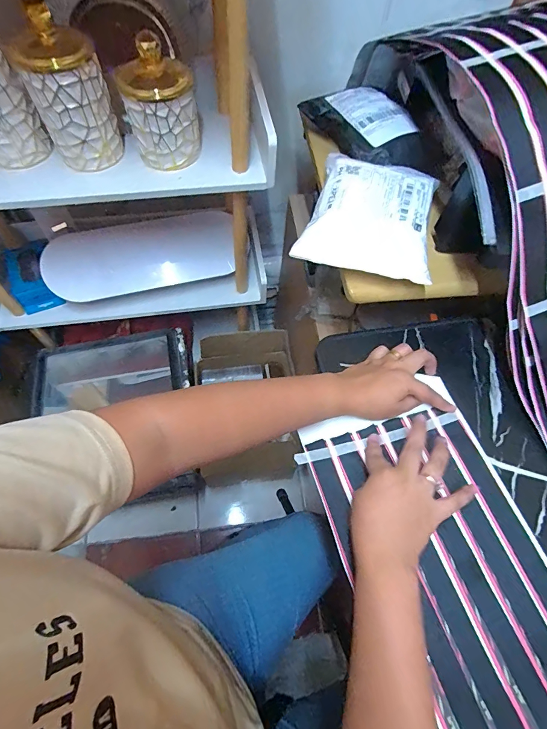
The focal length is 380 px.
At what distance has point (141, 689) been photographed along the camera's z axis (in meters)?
0.261

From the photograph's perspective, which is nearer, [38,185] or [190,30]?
[38,185]

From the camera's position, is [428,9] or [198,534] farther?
[198,534]

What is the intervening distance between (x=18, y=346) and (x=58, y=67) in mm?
645

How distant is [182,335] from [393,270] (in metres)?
0.616

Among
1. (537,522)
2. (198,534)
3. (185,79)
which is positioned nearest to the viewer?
(537,522)

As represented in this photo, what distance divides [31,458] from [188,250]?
63.1 centimetres

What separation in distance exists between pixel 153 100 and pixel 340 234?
0.305 metres

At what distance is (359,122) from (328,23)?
30.6 cm

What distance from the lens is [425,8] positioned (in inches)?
27.35

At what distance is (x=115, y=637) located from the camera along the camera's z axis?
0.816ft

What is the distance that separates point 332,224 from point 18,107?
45.4cm

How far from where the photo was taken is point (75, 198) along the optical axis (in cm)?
54.7

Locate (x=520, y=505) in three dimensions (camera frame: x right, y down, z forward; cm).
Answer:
(27.8, 15.8, 42.2)

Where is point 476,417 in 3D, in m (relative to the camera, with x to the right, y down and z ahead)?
(0.252, 0.066, 0.465)

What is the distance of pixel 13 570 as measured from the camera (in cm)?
21.9

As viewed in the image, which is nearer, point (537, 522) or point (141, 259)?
point (537, 522)

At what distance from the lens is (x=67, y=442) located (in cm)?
26.3

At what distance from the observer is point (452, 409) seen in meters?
0.469

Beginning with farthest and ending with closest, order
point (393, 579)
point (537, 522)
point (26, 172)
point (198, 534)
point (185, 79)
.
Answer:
point (198, 534) → point (26, 172) → point (185, 79) → point (537, 522) → point (393, 579)

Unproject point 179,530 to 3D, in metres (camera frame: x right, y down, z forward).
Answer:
(-0.260, 0.457, 1.033)

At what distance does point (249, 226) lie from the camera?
773mm

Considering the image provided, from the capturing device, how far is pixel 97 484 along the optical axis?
0.879 feet
